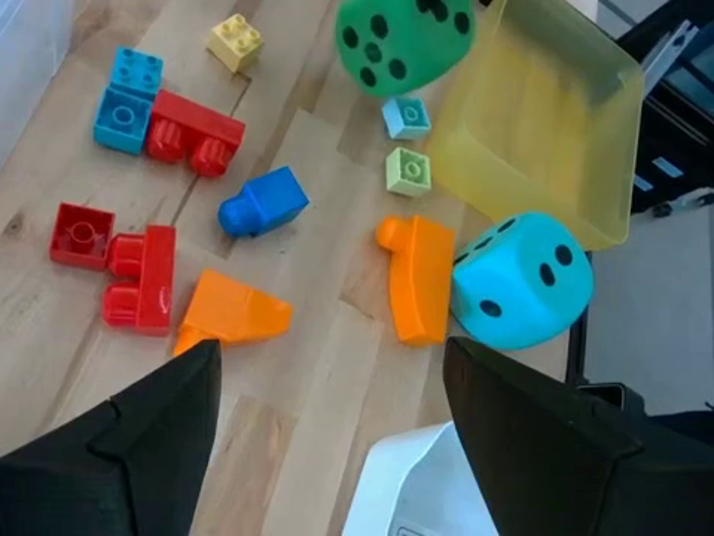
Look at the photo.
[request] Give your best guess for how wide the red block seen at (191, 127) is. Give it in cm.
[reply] About 3.7 centimetres, judging by the image.
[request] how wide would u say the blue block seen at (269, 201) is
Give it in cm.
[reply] I'd say 3.6 centimetres.
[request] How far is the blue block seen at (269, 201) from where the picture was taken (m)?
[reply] 0.331 metres, roughly.
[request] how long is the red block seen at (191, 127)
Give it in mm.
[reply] 59 millimetres end to end.
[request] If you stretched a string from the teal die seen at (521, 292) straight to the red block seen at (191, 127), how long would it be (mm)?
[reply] Estimated: 257 millimetres.
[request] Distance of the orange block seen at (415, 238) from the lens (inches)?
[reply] Looks like 14.6 inches.
